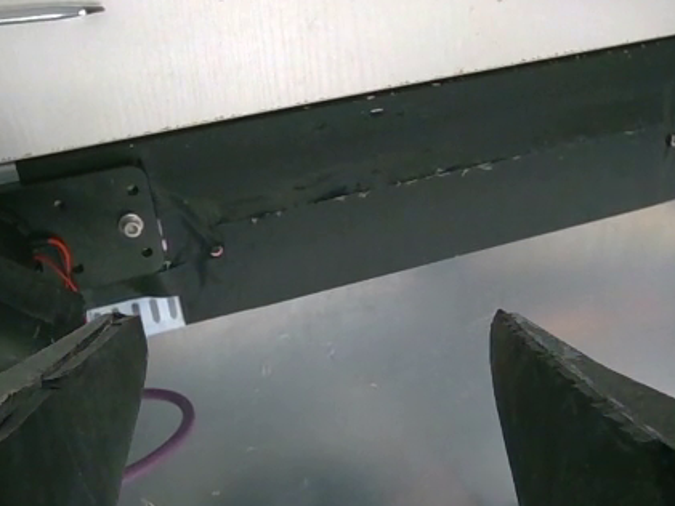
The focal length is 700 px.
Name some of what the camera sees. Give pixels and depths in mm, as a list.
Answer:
- black base rail (404, 168): 448 mm

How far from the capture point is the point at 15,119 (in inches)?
13.83

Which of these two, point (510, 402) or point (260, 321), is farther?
point (260, 321)

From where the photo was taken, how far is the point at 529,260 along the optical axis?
0.522 metres

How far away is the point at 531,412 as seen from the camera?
0.121 metres

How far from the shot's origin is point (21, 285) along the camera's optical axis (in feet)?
0.924

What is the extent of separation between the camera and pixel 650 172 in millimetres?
525

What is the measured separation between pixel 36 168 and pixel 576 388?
13.34 inches

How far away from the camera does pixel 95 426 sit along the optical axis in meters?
0.117

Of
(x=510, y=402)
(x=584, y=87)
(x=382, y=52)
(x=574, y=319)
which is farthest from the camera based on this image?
(x=574, y=319)

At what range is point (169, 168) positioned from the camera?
393mm

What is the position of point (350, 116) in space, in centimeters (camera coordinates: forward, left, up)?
(41.8, -0.7, 8.2)

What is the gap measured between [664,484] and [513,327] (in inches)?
2.42

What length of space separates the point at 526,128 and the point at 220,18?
21.9 centimetres

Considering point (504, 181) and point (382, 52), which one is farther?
point (504, 181)

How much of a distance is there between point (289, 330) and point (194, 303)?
70mm

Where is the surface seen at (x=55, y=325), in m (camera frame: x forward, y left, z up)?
(0.289, 0.118, -0.030)

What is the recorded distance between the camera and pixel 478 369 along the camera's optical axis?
554mm
